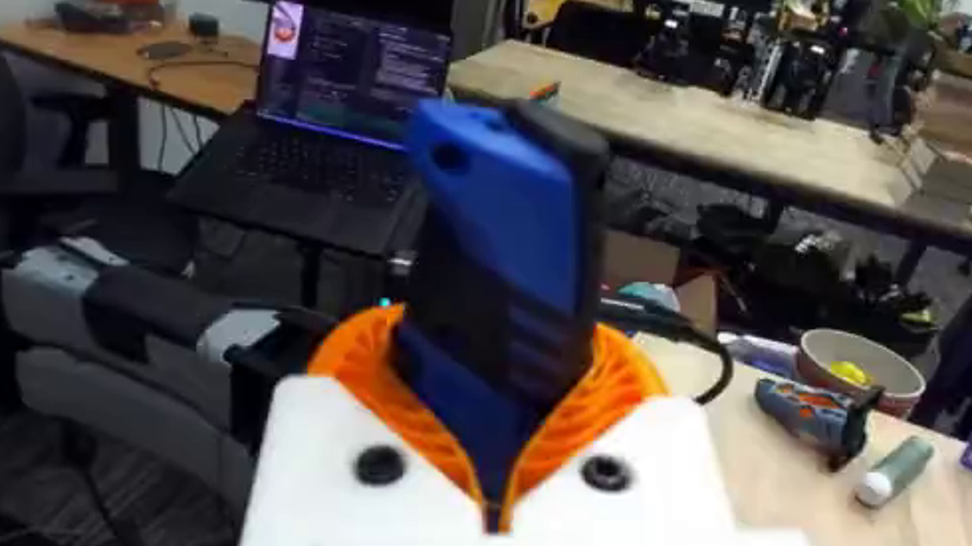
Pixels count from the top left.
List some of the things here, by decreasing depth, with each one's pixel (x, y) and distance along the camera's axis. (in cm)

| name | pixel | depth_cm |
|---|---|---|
| cardboard box | [627, 259] | 120.8 |
| black laptop | [318, 153] | 114.2 |
| cardboard box | [697, 296] | 113.3 |
| white bowl | [903, 384] | 91.4 |
| green tube | [903, 465] | 72.5 |

